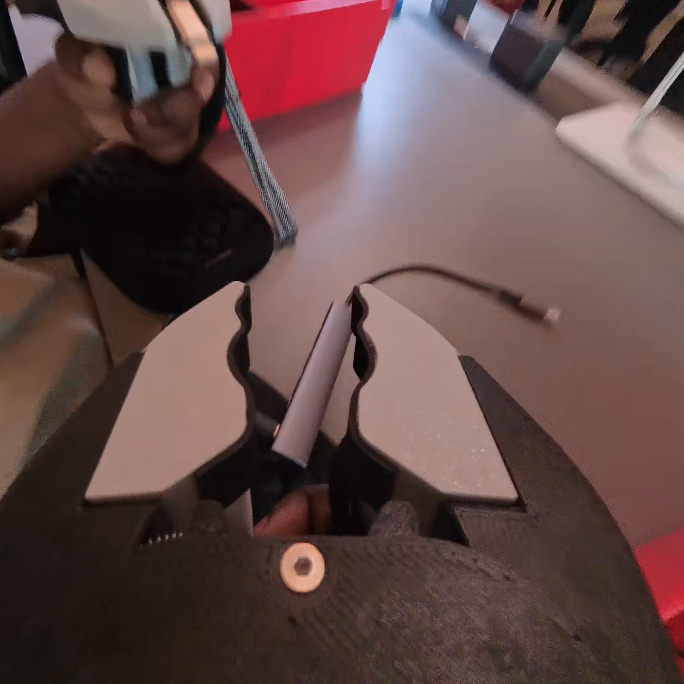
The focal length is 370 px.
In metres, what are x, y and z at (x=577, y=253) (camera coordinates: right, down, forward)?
(0.214, -0.085, 0.363)

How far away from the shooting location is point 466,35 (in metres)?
0.579

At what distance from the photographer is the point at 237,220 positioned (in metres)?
0.283

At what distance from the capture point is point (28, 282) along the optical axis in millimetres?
233

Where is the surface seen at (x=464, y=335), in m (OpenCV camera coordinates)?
(0.090, -0.008, 0.294)

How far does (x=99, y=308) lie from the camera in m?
0.245

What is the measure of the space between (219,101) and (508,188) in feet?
1.010

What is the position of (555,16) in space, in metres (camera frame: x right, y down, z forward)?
(1.376, -2.137, 2.411)

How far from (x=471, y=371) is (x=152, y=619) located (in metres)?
0.077

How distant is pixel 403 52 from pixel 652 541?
2.003ft

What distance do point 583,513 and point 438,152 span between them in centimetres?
42.2

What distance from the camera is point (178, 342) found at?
9.3 centimetres

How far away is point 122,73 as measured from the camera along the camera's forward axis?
145mm

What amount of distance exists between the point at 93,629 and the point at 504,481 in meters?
0.064

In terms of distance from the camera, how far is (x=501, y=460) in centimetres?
7.5

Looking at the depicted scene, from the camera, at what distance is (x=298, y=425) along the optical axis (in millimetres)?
207

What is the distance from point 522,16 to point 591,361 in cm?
49.8

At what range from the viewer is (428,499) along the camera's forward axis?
6.8 centimetres
